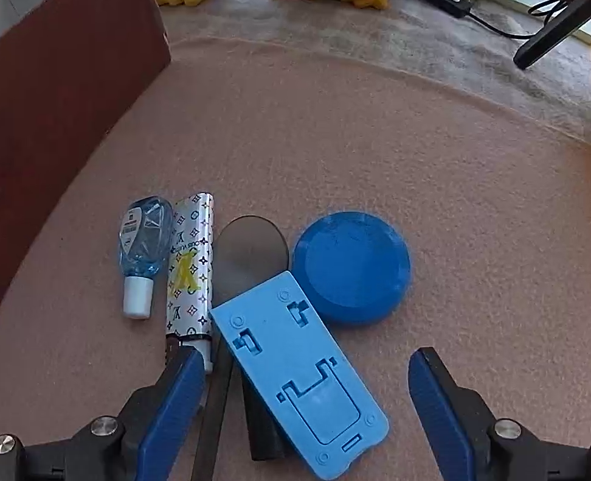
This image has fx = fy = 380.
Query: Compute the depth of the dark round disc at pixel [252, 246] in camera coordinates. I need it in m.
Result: The camera is 0.165 metres from the dark round disc at pixel [252, 246].
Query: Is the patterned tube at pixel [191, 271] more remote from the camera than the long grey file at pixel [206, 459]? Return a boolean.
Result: True
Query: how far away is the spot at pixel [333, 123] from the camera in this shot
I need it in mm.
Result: 205 millimetres or so.
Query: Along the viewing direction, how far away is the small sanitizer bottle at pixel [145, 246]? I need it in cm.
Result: 15.8 centimetres or so.
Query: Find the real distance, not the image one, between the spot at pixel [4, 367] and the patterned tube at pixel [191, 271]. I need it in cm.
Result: 12.7 centimetres or so.
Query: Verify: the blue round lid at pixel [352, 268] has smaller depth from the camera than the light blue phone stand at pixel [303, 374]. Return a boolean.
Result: False
